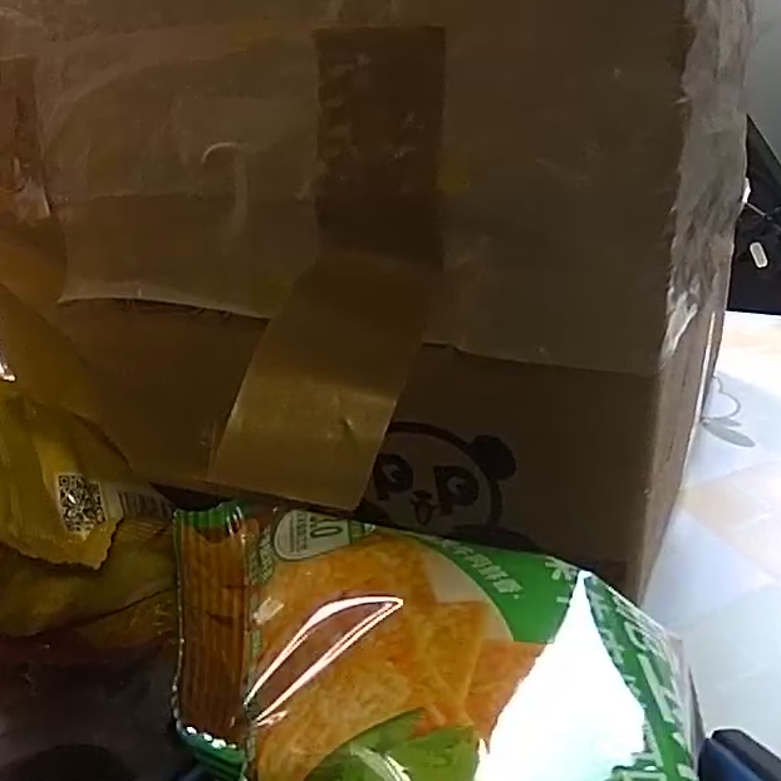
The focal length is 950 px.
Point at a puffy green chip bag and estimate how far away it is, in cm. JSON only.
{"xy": [456, 737], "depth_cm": 11.4}
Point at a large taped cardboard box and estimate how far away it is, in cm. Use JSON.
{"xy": [337, 102], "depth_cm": 18.1}
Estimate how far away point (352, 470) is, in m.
0.181
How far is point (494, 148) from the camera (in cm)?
17.8
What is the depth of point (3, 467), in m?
0.185
